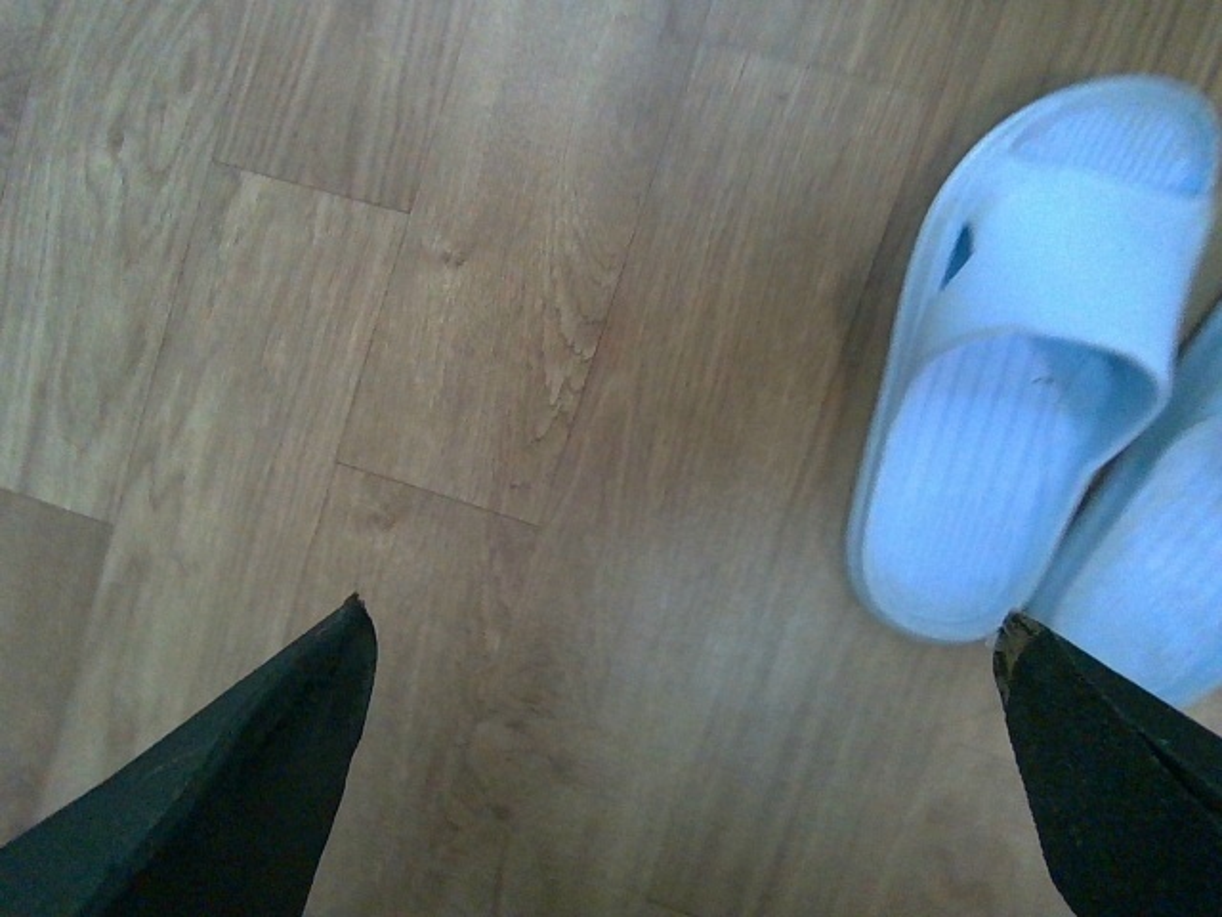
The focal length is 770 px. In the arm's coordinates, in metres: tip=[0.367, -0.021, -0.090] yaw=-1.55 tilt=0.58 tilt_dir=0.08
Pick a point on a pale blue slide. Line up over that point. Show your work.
Pale blue slide: pixel (951, 488)
Going straight down, the gripper lands at: (640, 543)
Error right in the picture ≈ 0.131 m
Error up in the picture ≈ 0.027 m
Picture right, in the arm's axes = (cos(yaw), sin(yaw)) = (cos(-1.55), sin(-1.55)) = (0.021, -1.000)
Picture up, in the arm's axes = (-sin(yaw), cos(yaw)) = (1.000, 0.021)
Move = error right * picture right + error up * picture up = 0.131 * (0.021, -1.000) + 0.027 * (1.000, 0.021) = (0.030, -0.130) m
Goal = tip + move = (0.367, -0.021) + (0.030, -0.130) = (0.397, -0.151) m
Length of the move = sqrt(0.030^2 + (-0.130)^2) = 0.133 m
Lined up already (within 0.02 m)? 0.133 >= 0.02, so no
